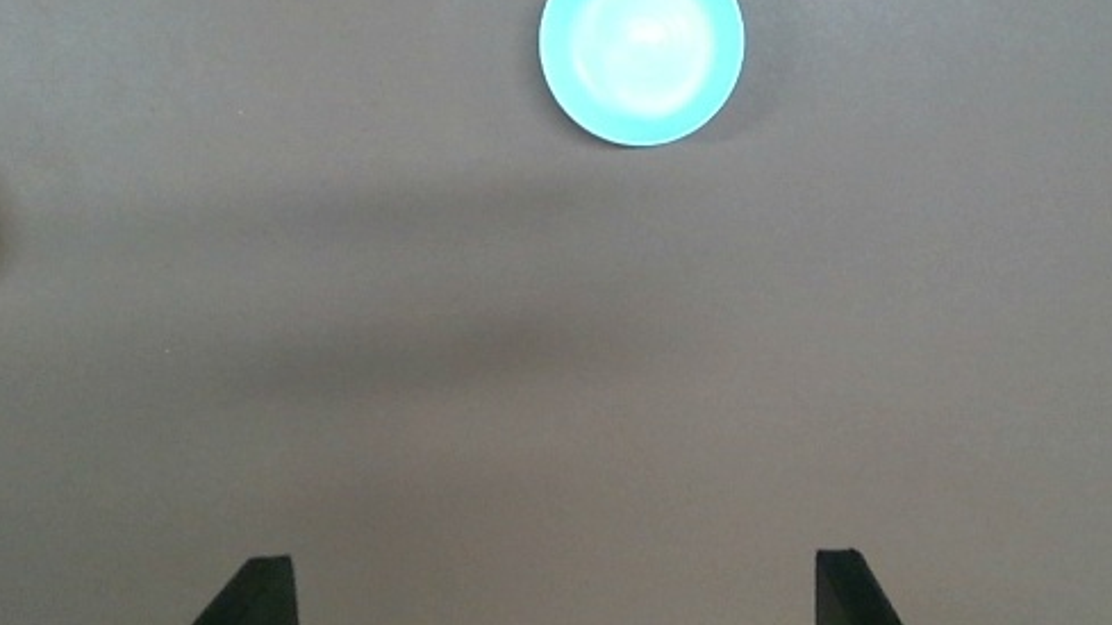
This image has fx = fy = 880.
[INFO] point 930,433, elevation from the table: 0.0 in
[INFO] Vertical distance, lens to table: 22.3 in
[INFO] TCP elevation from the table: 16.4 in
